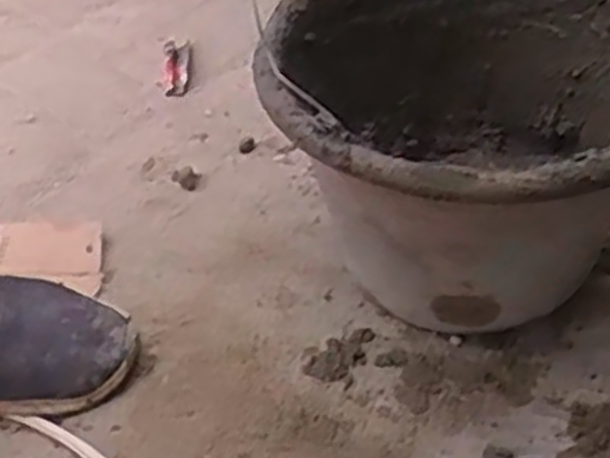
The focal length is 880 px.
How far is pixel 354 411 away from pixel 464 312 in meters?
0.104

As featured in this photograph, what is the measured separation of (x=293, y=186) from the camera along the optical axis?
31.02 inches

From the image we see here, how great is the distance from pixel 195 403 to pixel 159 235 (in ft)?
0.603

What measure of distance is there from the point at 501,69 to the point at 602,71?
87 millimetres

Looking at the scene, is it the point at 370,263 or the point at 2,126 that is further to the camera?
the point at 2,126

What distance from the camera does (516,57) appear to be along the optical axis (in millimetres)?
710

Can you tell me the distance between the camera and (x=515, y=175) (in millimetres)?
489

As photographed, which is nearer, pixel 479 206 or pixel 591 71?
pixel 479 206

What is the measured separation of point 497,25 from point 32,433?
1.537 ft

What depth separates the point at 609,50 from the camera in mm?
650

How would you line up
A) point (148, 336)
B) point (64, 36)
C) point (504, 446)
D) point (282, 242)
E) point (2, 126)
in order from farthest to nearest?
1. point (64, 36)
2. point (2, 126)
3. point (282, 242)
4. point (148, 336)
5. point (504, 446)

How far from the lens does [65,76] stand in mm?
951

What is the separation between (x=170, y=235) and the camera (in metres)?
0.754

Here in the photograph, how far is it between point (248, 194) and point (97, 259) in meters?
0.146

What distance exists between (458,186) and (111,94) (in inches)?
20.88

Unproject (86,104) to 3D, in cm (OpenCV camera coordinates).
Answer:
(-22.6, -12.7, 91.0)

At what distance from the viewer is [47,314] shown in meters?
0.638

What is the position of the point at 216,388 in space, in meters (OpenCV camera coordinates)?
(-0.065, 0.117, 0.635)

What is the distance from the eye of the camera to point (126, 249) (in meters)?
0.743

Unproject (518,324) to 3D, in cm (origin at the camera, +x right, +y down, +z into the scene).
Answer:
(15.5, 7.0, 63.9)

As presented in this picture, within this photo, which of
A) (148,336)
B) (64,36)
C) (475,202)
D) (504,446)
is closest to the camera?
(475,202)

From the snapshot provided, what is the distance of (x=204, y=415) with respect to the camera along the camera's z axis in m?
0.615

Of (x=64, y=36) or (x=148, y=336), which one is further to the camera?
(x=64, y=36)
